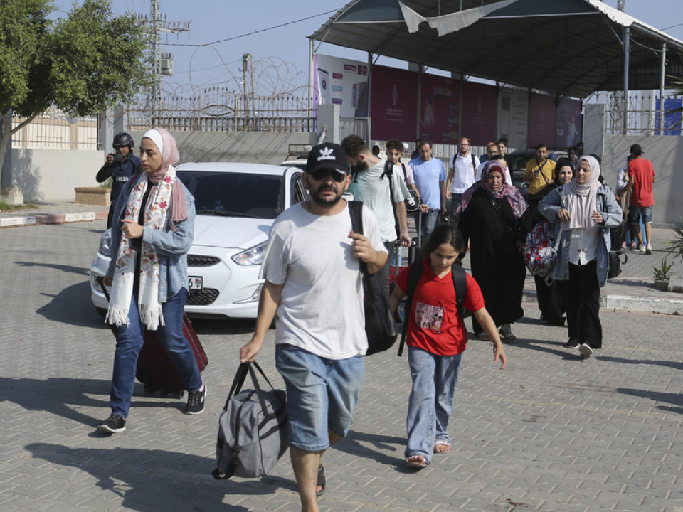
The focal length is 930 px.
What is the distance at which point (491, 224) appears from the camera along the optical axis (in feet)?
27.7

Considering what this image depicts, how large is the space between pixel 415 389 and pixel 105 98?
1931 centimetres

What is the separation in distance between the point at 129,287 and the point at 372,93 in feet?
76.2

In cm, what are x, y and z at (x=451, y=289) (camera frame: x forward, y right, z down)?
(529, 63, 19)

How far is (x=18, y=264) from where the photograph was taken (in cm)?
1376

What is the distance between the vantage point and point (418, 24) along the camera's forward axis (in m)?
23.3

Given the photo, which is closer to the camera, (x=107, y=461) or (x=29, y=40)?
(x=107, y=461)

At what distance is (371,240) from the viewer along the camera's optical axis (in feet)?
14.1

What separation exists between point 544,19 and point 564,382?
870 inches

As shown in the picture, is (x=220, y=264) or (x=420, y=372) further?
(x=220, y=264)

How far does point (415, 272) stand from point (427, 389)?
2.25ft

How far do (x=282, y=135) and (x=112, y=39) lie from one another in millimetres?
6774

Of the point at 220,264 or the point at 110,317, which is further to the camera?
the point at 220,264

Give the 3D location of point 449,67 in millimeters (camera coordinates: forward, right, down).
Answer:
(31617, 3684, -6431)

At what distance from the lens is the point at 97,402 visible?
21.1ft

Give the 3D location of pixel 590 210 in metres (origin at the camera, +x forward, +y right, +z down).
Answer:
(8.17, 2.20, -0.40)

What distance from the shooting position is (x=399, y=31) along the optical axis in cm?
2629

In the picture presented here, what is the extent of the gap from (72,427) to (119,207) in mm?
1436

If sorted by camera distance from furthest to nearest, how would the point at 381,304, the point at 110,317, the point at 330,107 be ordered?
the point at 330,107 → the point at 110,317 → the point at 381,304

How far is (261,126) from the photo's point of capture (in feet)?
93.3

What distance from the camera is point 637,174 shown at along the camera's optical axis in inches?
654

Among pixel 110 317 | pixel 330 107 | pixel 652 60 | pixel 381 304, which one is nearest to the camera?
pixel 381 304

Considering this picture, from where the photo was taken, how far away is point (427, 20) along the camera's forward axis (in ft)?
73.9
